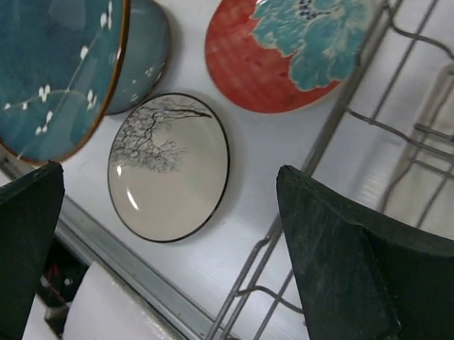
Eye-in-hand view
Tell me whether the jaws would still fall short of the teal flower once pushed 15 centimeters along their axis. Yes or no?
Yes.
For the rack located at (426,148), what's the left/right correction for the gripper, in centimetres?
Right by 22.4 centimeters.
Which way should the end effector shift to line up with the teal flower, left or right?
Right.
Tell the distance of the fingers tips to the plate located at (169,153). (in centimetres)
Approx. 39.9 centimeters.
